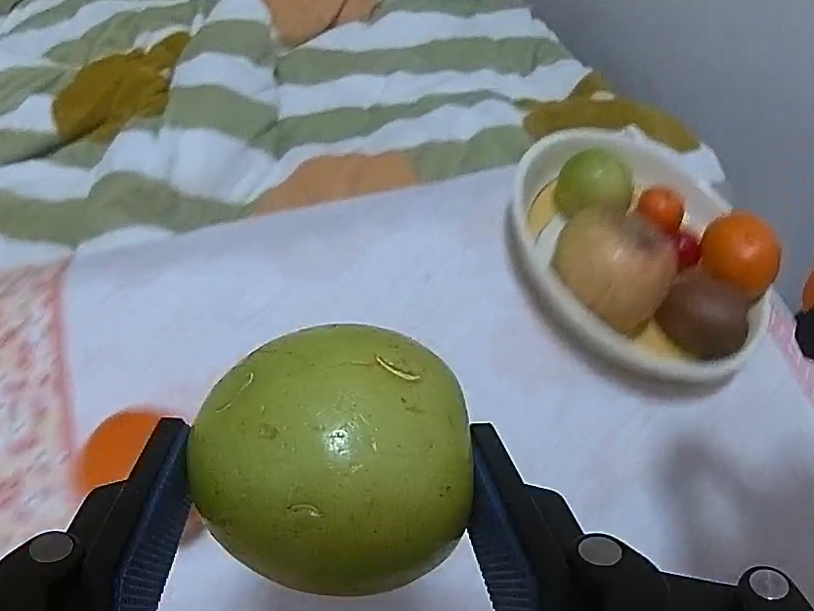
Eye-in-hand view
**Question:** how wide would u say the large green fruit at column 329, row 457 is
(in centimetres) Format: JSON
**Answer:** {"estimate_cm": 5.0}

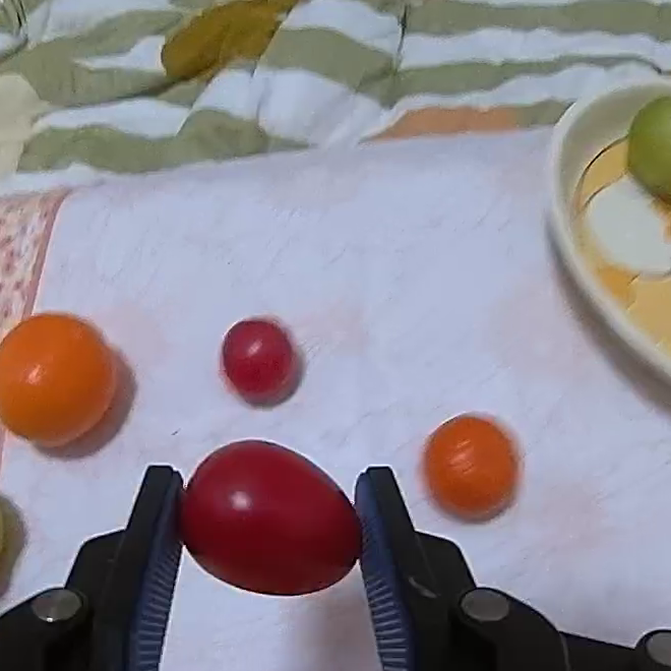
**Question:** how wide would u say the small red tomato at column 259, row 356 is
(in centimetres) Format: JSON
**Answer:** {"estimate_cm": 3.1}

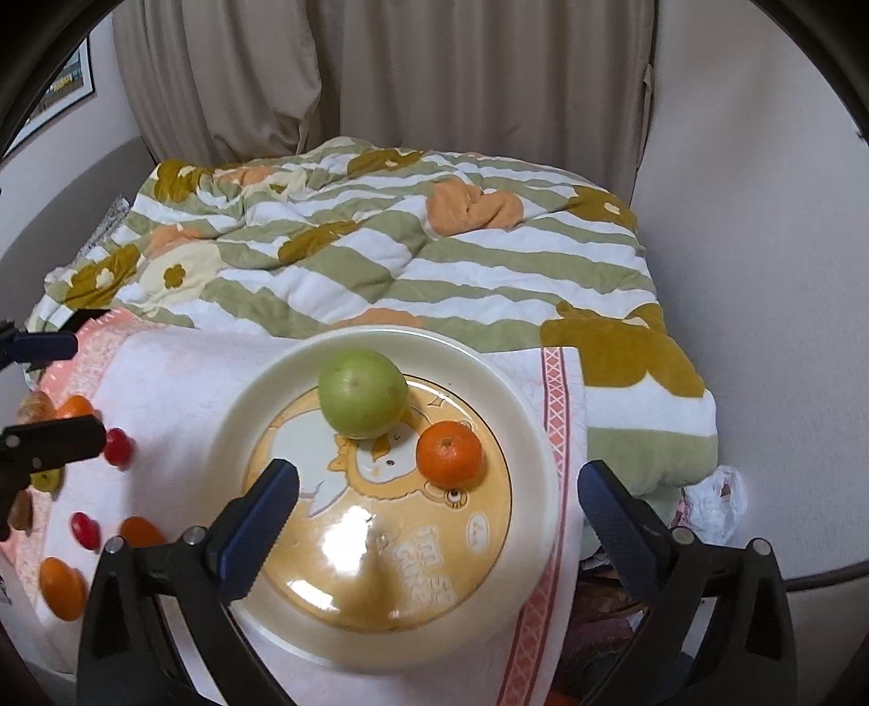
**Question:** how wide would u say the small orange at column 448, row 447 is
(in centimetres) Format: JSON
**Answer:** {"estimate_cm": 3.7}

